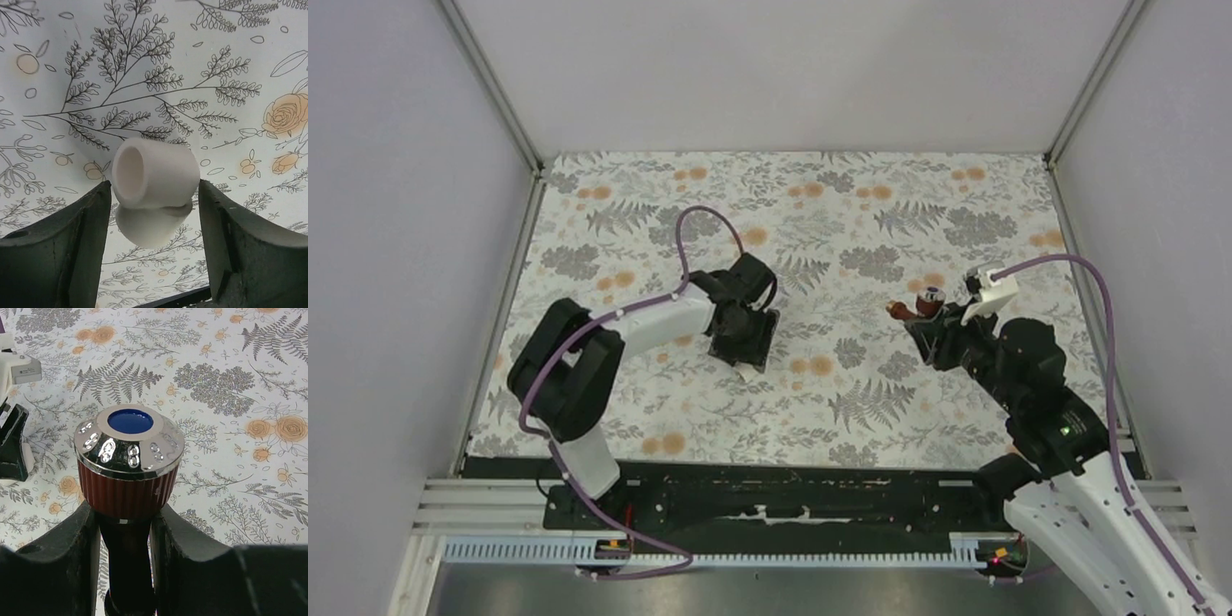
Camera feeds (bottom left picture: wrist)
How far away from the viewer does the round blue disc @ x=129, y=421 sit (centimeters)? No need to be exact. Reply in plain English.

The round blue disc @ x=129, y=421 sits 9cm from the camera.

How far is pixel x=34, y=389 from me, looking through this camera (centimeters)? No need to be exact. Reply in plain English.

Along the camera's viewing axis, pixel x=34, y=389 is 48cm out.

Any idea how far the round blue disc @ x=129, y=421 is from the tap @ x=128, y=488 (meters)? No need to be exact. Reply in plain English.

Measured point to point, the round blue disc @ x=129, y=421 and the tap @ x=128, y=488 are 0.02m apart.

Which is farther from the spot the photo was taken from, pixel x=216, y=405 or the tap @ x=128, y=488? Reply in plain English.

Between pixel x=216, y=405 and the tap @ x=128, y=488, the one lying at greater depth is pixel x=216, y=405.

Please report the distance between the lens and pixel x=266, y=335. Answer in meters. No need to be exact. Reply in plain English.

From the lens, pixel x=266, y=335 is about 0.45m away.

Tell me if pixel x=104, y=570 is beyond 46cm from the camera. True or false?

false

